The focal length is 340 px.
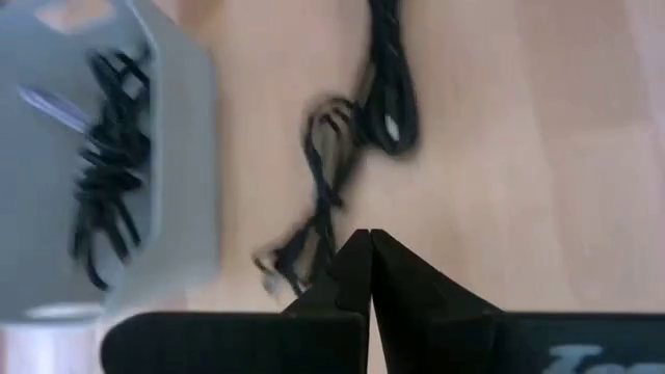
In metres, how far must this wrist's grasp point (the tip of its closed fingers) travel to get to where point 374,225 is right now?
0.096

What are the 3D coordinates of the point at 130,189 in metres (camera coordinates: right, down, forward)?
(-0.147, -0.001, 0.240)

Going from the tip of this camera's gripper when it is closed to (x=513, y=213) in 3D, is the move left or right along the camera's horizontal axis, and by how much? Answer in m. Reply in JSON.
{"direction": "right", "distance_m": 0.088}

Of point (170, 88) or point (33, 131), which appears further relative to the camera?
point (33, 131)

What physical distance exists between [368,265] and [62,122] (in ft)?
1.036

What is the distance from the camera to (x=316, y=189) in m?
0.218

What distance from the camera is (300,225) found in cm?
22.1

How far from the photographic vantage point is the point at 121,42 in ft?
0.815

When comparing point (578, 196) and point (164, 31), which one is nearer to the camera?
point (578, 196)

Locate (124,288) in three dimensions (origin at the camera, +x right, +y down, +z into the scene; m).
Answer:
(-0.110, 0.051, 0.174)

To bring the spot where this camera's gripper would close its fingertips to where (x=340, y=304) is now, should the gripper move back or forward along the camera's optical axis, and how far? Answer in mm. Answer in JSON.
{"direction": "back", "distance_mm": 48}

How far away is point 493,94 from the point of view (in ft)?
0.629

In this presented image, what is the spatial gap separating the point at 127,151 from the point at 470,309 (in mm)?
242

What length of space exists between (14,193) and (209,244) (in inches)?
6.05

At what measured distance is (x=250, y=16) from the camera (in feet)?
0.859

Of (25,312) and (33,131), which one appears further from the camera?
(33,131)

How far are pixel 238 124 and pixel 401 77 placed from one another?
12.5 cm

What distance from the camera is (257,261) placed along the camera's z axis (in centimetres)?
23.3

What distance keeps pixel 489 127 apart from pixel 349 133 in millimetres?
82

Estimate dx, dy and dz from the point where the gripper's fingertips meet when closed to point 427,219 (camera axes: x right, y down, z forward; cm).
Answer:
(4.3, -0.2, 8.5)

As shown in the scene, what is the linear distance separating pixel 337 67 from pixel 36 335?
1.176ft

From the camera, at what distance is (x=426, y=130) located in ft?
0.659

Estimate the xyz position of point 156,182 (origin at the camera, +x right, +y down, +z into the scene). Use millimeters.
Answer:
(-101, -5, 188)

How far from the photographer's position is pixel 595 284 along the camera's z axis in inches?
6.54

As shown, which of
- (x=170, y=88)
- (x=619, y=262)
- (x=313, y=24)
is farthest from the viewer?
(x=313, y=24)

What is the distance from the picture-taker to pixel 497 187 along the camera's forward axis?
188 mm

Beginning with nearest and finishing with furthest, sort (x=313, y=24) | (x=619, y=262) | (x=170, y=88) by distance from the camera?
(x=619, y=262), (x=170, y=88), (x=313, y=24)
